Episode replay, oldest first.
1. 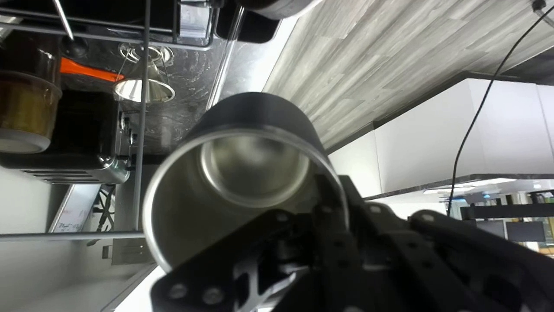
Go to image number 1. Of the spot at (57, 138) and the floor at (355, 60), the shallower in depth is the spot at (57, 138).
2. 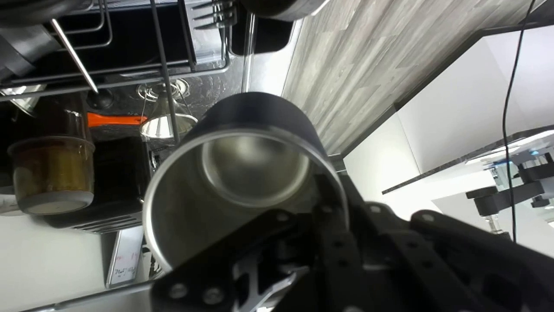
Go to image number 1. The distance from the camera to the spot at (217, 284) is 88 millimetres.
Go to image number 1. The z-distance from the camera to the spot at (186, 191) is 188 millimetres.
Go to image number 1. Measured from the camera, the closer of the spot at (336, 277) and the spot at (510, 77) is the spot at (336, 277).
